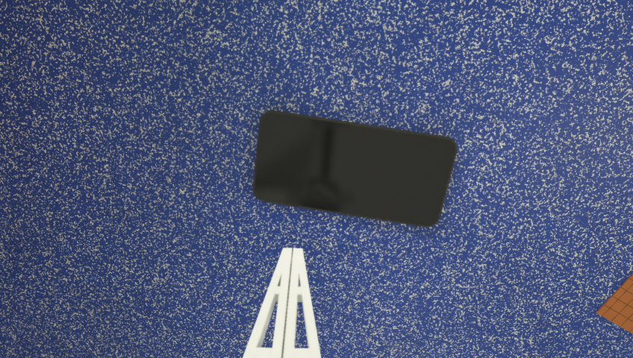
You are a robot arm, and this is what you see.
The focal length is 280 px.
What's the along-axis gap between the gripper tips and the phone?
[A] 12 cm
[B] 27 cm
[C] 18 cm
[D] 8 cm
D
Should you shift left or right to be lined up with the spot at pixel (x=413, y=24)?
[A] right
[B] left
A
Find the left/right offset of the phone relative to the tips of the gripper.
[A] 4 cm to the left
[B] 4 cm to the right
B
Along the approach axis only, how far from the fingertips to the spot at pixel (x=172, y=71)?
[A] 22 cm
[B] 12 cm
B
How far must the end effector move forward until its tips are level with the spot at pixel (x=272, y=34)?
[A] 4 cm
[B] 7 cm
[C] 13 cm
C
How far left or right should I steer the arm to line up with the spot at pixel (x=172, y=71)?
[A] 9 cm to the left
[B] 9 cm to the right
A
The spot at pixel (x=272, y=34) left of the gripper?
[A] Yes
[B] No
A
